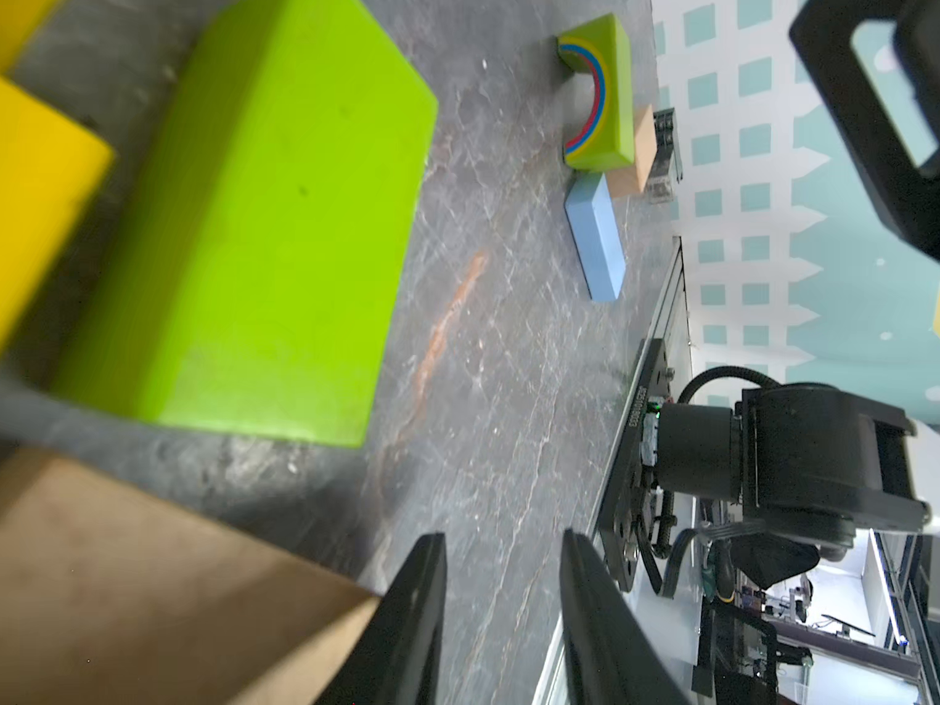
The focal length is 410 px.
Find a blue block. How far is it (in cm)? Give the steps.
Pixel: (589, 203)
Edges: (581, 176), (611, 300)
Apparent span = √((611 - 581)² + (300 - 176)²) = 128 px
Physical span ≈ 6.7 cm
Distance = focal length × physical span / apparent span = 410 × 6.7 / 128 = 21.5 cm
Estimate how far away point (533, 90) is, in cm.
17.6
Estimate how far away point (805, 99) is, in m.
0.425
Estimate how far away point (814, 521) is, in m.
0.244
